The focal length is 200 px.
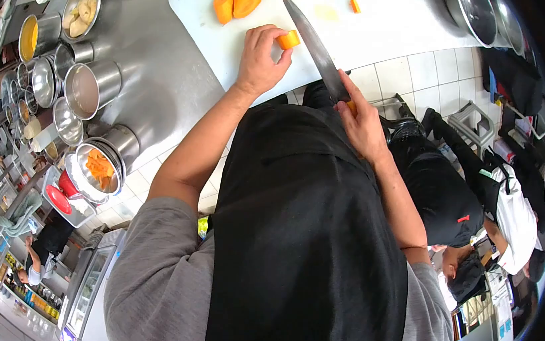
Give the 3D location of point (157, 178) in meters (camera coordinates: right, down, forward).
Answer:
(-0.200, 0.013, 0.317)

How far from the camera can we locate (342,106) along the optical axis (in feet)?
1.182

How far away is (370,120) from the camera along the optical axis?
1.058 ft

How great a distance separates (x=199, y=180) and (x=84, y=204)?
1.189 meters

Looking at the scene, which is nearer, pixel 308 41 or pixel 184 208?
pixel 184 208

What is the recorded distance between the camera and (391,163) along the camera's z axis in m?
0.343

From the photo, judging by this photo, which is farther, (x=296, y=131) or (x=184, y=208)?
(x=296, y=131)

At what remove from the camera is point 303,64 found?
0.392 meters

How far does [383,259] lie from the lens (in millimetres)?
202

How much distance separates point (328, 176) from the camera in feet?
0.948

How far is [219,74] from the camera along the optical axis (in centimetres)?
39.7

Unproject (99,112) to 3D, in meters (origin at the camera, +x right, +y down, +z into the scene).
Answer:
(-0.504, -0.185, 0.426)

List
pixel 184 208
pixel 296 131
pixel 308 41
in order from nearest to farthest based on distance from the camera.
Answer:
pixel 184 208, pixel 308 41, pixel 296 131

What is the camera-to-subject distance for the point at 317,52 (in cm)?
32.3

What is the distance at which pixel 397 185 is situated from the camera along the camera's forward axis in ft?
1.112

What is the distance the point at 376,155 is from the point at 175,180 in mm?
357

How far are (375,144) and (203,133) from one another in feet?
1.016

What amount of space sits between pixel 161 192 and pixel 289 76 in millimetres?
342

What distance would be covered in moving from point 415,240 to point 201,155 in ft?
1.455

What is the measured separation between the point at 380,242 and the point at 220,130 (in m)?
0.316

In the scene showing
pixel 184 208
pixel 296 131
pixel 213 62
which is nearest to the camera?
pixel 184 208

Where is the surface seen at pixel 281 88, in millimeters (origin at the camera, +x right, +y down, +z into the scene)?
(22, -179, 421)
